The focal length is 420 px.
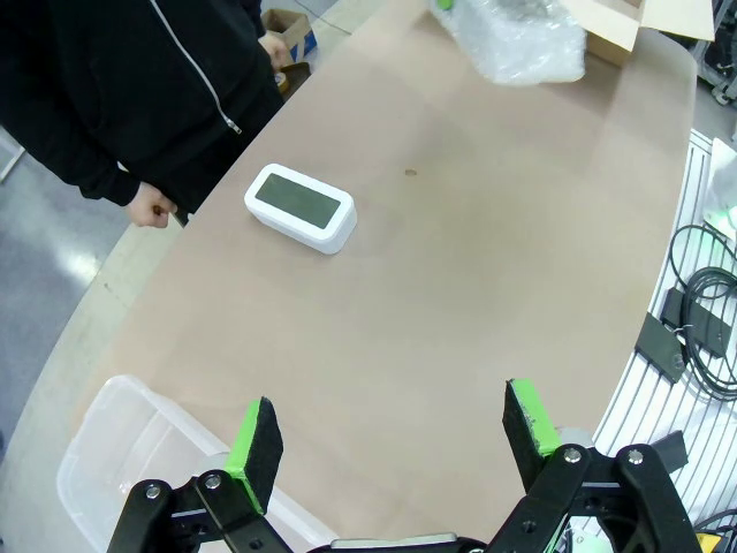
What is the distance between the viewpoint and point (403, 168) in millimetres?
542

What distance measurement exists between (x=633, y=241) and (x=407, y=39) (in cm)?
48.2

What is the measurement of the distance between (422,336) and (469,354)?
2.27 inches

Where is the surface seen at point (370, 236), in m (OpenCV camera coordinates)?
(0.004, -0.056, 0.517)

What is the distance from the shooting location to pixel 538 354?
1.462ft

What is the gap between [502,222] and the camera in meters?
0.500

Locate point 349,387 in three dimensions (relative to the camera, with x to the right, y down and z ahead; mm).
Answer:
(-20, 120, 463)

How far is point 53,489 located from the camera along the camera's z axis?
131.1 cm

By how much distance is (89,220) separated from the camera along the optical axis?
1.701 m

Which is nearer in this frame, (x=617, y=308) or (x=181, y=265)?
(x=617, y=308)

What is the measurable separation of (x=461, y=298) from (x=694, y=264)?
0.491 meters

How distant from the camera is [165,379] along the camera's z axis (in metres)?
0.493

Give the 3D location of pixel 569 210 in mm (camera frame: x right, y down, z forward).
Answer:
(263, -93, 494)

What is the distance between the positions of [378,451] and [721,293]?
652mm

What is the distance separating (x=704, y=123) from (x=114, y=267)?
2881mm

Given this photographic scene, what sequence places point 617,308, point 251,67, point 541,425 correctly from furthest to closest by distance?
point 251,67
point 617,308
point 541,425

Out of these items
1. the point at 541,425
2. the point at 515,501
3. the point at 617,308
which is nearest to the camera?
the point at 541,425

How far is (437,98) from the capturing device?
57.4 centimetres

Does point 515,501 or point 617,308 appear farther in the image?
point 617,308

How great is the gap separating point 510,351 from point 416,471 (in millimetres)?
171

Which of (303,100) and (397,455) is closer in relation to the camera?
(397,455)

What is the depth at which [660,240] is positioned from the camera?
46.3 cm

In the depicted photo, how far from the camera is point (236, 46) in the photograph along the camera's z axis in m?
0.578
